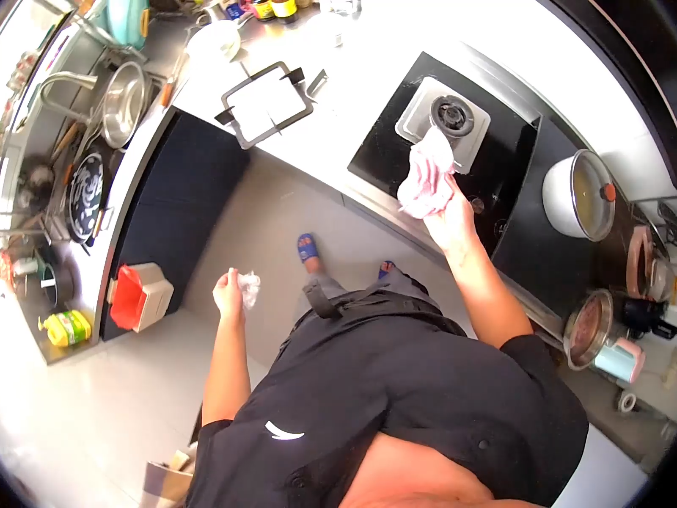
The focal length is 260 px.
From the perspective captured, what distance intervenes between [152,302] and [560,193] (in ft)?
4.258

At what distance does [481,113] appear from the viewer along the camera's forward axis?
52.9 cm

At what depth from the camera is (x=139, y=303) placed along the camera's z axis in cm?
75.4

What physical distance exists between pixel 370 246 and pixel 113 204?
3.894ft

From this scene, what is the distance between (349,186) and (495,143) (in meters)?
0.460

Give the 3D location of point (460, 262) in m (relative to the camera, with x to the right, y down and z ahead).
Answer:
(0.203, 0.017, 0.398)

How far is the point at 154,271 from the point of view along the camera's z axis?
0.826 m

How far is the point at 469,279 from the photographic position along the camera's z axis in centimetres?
38.8

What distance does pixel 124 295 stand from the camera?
2.385 ft

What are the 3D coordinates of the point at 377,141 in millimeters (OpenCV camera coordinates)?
(96, -267, 579)

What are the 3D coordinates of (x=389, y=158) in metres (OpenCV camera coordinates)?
(0.124, -0.227, 0.583)

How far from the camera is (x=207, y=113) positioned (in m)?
0.592

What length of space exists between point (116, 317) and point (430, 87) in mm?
1340

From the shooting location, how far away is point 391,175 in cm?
58.9

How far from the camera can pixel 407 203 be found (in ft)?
1.547

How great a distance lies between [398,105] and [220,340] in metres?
0.674

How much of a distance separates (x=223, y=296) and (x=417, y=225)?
0.475m

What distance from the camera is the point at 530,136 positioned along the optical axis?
56.6 cm
